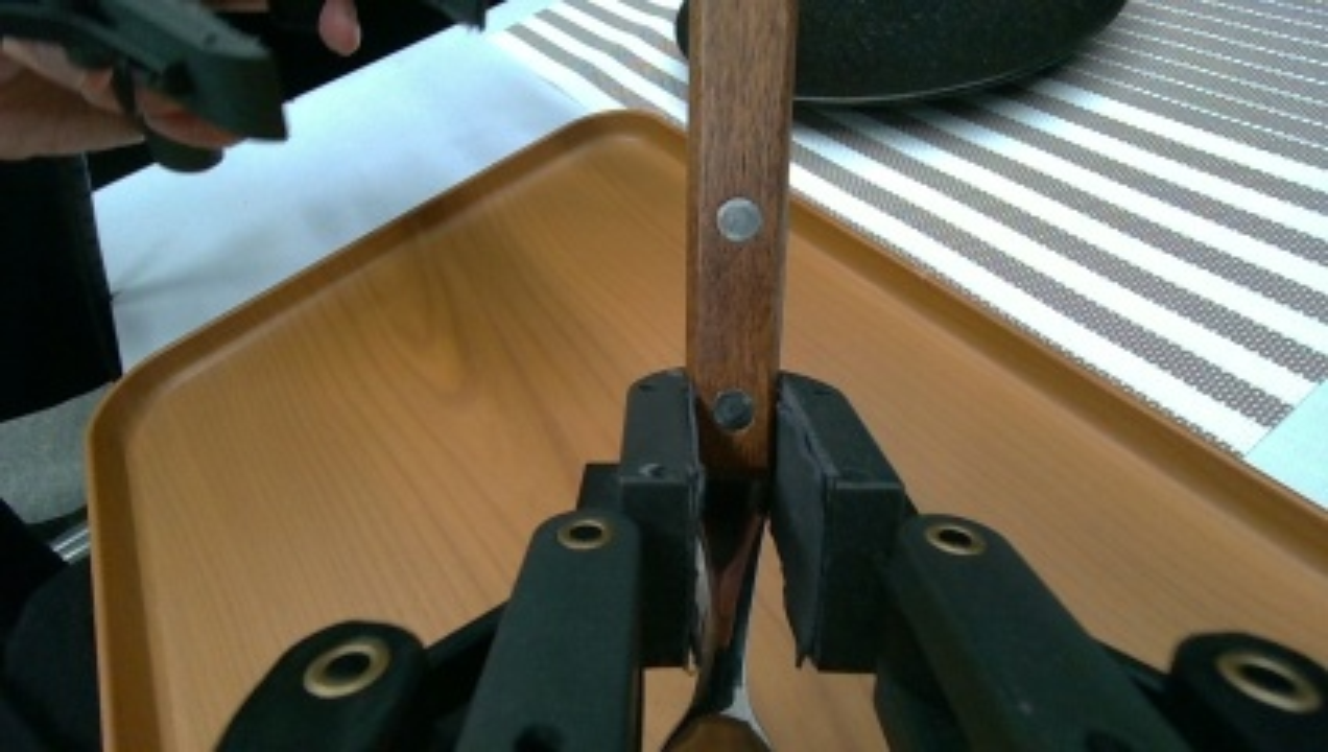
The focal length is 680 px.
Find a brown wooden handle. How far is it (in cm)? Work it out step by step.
Position in the image: (731, 148)
Endpoints: (690, 235), (784, 236)
Apparent size = sqrt((784 - 690)**2 + (236 - 235)**2) = 94 px
True size ~ 1.1 cm
Distance = focal length * true size / apparent size = 680 * 1.1 / 94 = 8.0 cm
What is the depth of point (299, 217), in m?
0.359
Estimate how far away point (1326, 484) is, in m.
0.172
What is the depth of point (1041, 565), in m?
0.169
